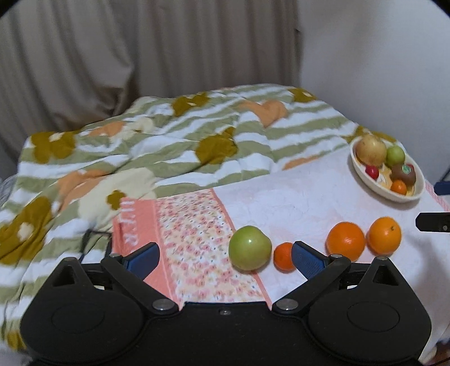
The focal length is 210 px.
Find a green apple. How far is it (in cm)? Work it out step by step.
Pixel: (249, 248)
Edges: (233, 265), (263, 233)
Size in the image = √((263 − 233)² + (265 − 233)²) = 44 px
Actual size ≈ 5.3 cm
Distance from the camera = focal length × actual size ÷ size in the image = 210 × 5.3 ÷ 44 = 25.3 cm
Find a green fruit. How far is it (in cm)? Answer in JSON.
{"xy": [396, 154], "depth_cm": 33.9}
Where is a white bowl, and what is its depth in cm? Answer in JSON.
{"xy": [382, 188], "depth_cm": 29.5}
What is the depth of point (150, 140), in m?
0.78
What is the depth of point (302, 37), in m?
1.02
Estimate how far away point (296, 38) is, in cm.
106.8
